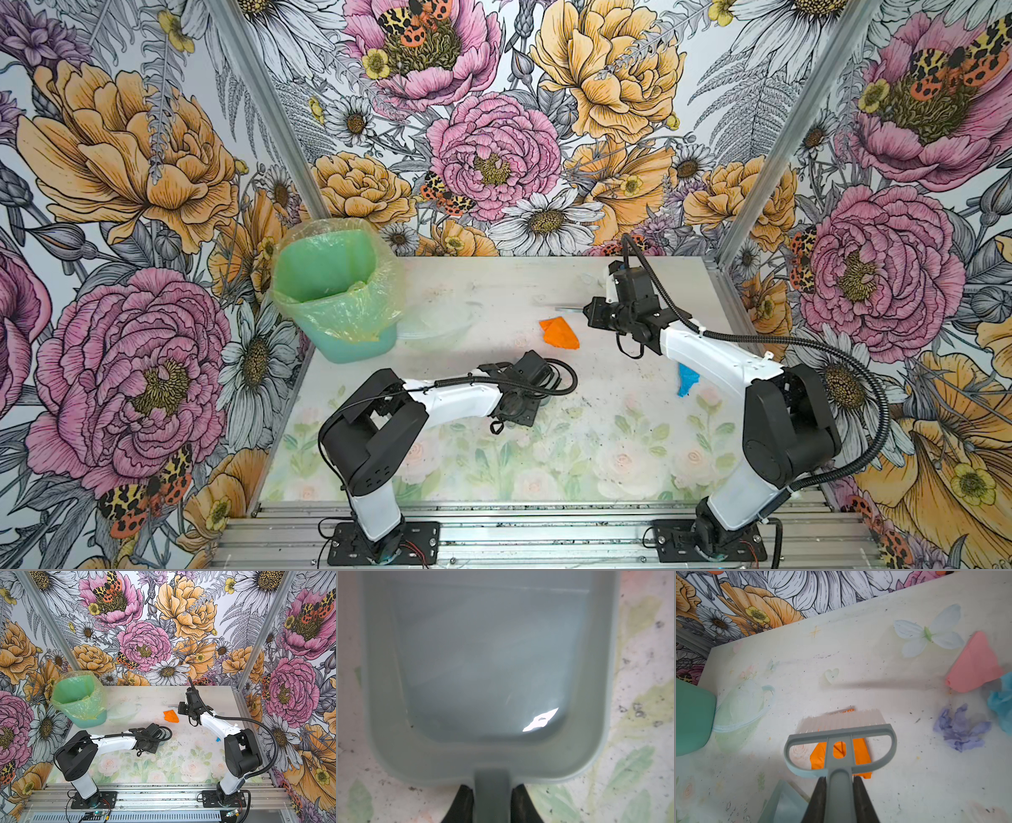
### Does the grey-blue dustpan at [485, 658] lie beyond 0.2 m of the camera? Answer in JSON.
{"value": false}

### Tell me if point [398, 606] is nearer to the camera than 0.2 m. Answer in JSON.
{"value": true}

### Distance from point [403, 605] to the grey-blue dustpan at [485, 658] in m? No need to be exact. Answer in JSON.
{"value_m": 0.06}

